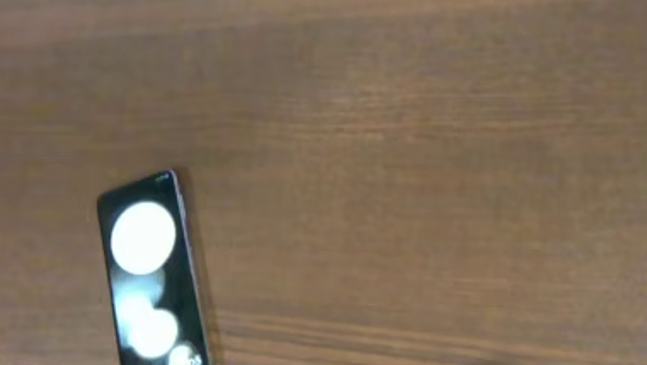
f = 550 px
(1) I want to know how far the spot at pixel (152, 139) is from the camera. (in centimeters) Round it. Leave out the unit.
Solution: 48
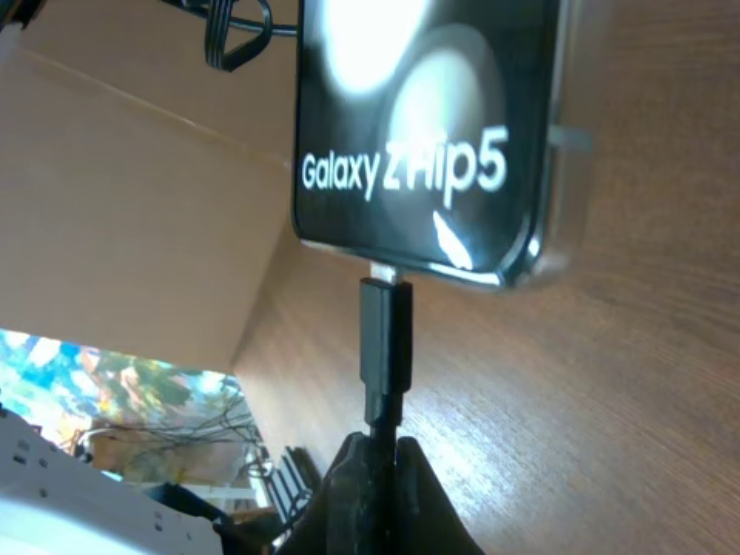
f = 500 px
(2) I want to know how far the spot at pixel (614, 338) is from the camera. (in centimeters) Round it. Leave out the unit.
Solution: 32
